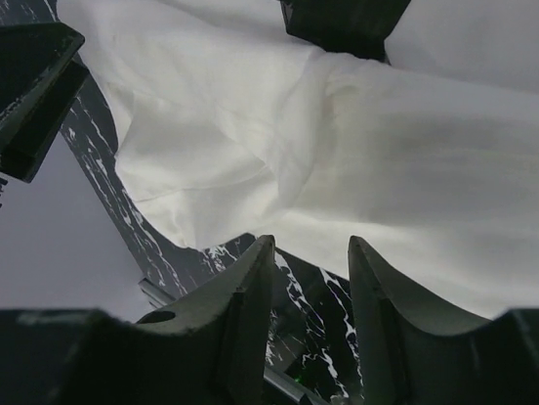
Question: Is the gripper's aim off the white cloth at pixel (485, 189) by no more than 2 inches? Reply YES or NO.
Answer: NO.

